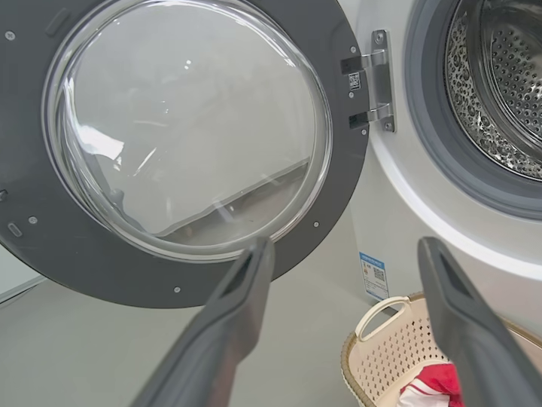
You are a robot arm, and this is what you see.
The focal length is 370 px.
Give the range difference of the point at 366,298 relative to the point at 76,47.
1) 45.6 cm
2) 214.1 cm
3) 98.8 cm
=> 1
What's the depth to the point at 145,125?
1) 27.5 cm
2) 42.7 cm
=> 2
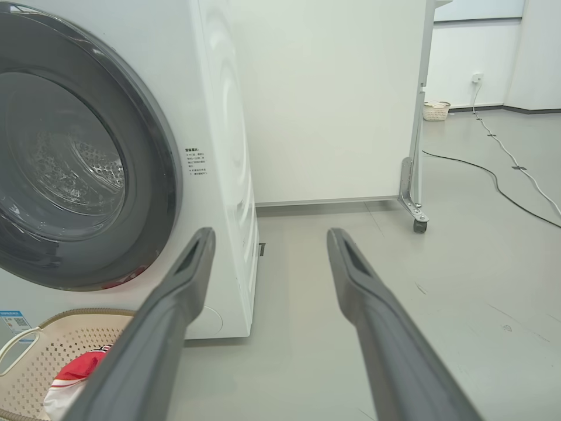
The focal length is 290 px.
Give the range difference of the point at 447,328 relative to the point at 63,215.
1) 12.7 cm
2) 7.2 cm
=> 1
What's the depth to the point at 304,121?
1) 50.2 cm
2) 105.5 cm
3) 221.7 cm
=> 2
